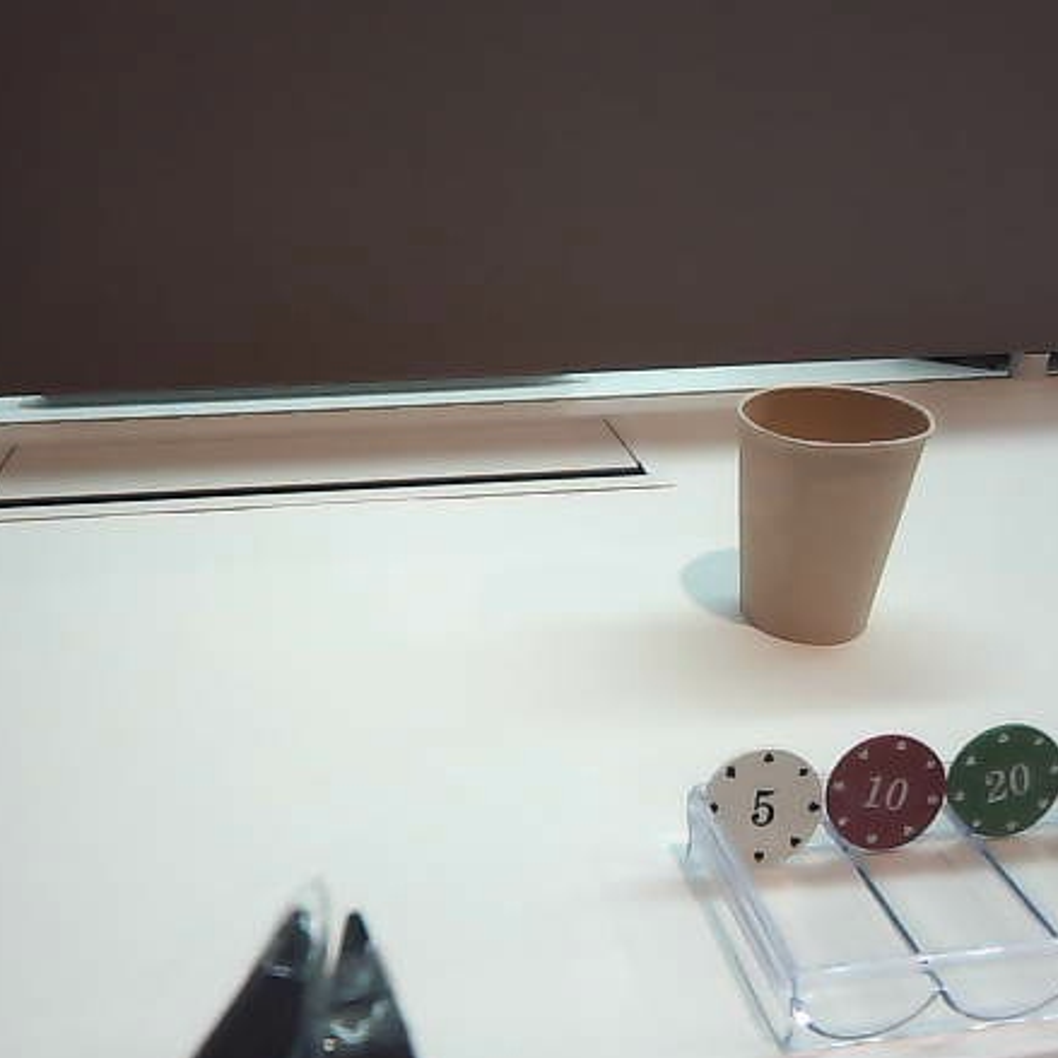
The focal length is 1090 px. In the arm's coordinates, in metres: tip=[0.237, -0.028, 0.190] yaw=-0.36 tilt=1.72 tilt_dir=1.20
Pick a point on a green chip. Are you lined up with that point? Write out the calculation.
Green chip: at (1003, 779)
Where the gripper would land if lowered straight down: below the image
Offset right in the image ≈ 0.180 m
Offset up in the image ≈ 0.220 m
Image right, in the arm's axes = (cos(yaw), sin(yaw)) = (cos(-0.36), sin(-0.36)) = (0.936, -0.352)
Image up, in the arm's axes = (-sin(yaw), cos(yaw)) = (0.352, 0.936)
Move = offset right * image right + offset up * image up = 0.180 * (0.936, -0.352) + 0.220 * (0.352, 0.936) = (0.246, 0.143) m
Goal = tip + move = (0.237, -0.028) + (0.246, 0.143) = (0.483, 0.115) m
Length of the move = sqrt(0.246^2 + 0.143^2) = 0.285 m
Lined up (within 0.02 m)? 0.285 >= 0.02, so no
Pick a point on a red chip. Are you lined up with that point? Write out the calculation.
Red chip: at (885, 786)
Where the gripper would land if lowered straight down: below the image
Offset right in the image ≈ 0.142 m
Offset up in the image ≈ 0.214 m
Image right, in the arm's axes = (cos(yaw), sin(yaw)) = (cos(-0.36), sin(-0.36)) = (0.936, -0.352)
Image up, in the arm's axes = (-sin(yaw), cos(yaw)) = (0.352, 0.936)
Move = offset right * image right + offset up * image up = 0.142 * (0.936, -0.352) + 0.214 * (0.352, 0.936) = (0.208, 0.150) m
Goal = tip + move = (0.237, -0.028) + (0.208, 0.150) = (0.445, 0.122) m
Length of the move = sqrt(0.208^2 + 0.150^2) = 0.256 m
Lined up (within 0.02 m)? 0.256 >= 0.02, so no
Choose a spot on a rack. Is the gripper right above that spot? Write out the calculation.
Rack: at (955, 931)
Where the gripper would land if lowered straight down: below the image
Offset right in the image ≈ 0.151 m
Offset up in the image ≈ 0.180 m
Image right, in the arm's axes = (cos(yaw), sin(yaw)) = (cos(-0.36), sin(-0.36)) = (0.936, -0.352)
Image up, in the arm's axes = (-sin(yaw), cos(yaw)) = (0.352, 0.936)
Move = offset right * image right + offset up * image up = 0.151 * (0.936, -0.352) + 0.180 * (0.352, 0.936) = (0.205, 0.115) m
Goal = tip + move = (0.237, -0.028) + (0.205, 0.115) = (0.442, 0.087) m
Length of the move = sqrt(0.205^2 + 0.115^2) = 0.235 m
Lined up (within 0.02 m)? 0.235 >= 0.02, so no
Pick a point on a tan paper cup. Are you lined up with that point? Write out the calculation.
Tan paper cup: at (827, 454)
Where the gripper would land if lowered straight down: below the image
Offset right in the image ≈ 0.154 m
Offset up in the image ≈ 0.322 m
Image right, in the arm's axes = (cos(yaw), sin(yaw)) = (cos(-0.36), sin(-0.36)) = (0.936, -0.352)
Image up, in the arm's axes = (-sin(yaw), cos(yaw)) = (0.352, 0.936)
Move = offset right * image right + offset up * image up = 0.154 * (0.936, -0.352) + 0.322 * (0.352, 0.936) = (0.257, 0.247) m
Goal = tip + move = (0.237, -0.028) + (0.257, 0.247) = (0.494, 0.219) m
Length of the move = sqrt(0.257^2 + 0.247^2) = 0.356 m
Lined up (within 0.02 m)? 0.356 >= 0.02, so no
